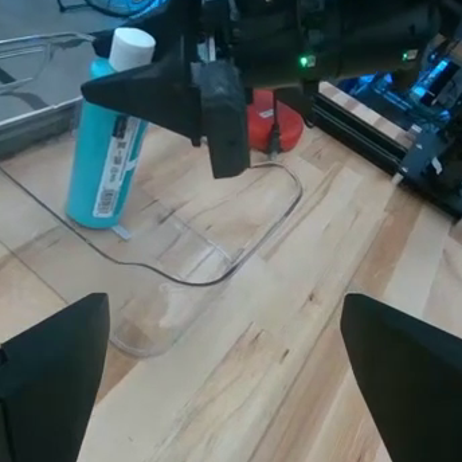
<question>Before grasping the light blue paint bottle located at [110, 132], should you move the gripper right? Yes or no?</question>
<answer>no</answer>
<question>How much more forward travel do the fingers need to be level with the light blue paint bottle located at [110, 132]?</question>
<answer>208 mm</answer>
